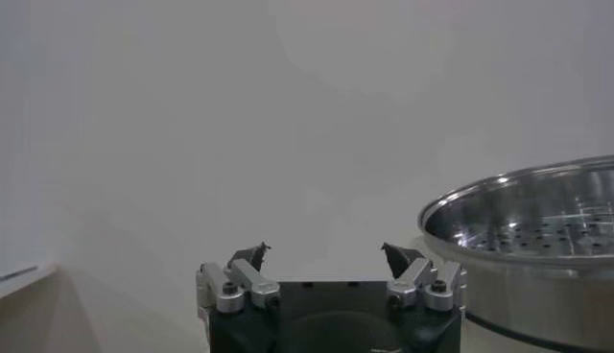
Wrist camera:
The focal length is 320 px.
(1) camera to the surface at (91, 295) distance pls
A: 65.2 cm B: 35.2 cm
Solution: A
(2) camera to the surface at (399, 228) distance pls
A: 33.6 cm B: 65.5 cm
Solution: B
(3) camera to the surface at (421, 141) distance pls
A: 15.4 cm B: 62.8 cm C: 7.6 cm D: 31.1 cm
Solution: B
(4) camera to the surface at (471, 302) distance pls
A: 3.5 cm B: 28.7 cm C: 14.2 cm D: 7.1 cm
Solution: B
